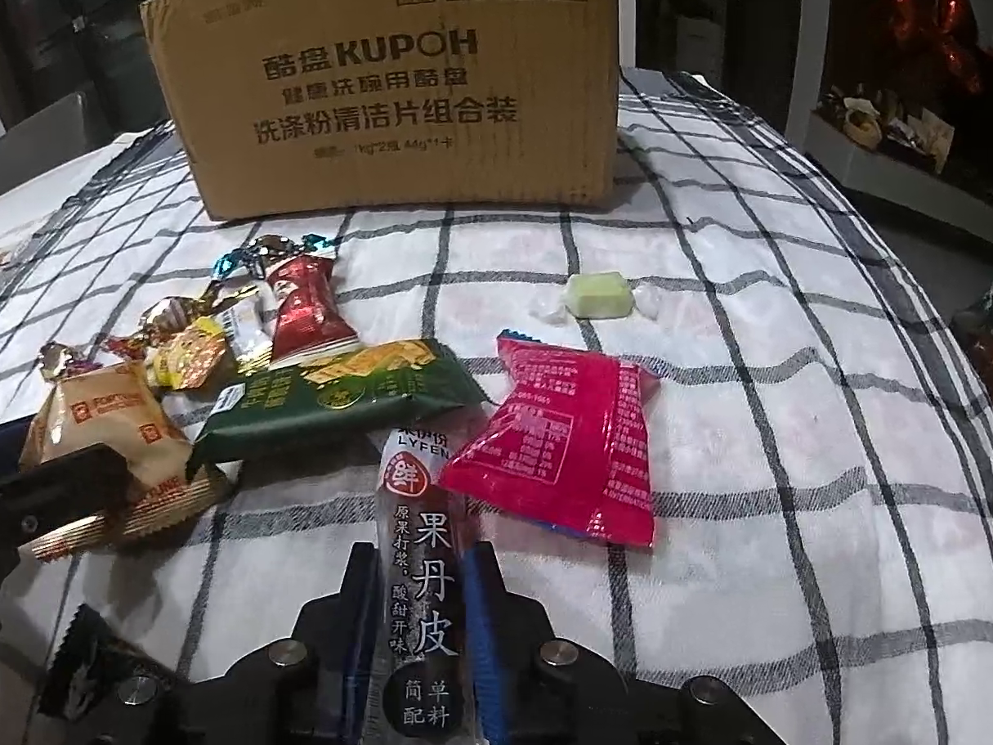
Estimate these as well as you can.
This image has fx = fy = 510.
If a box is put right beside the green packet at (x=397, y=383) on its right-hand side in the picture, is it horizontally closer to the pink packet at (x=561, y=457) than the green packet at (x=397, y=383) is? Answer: Yes
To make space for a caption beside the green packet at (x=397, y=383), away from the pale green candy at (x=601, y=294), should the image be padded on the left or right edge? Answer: Left
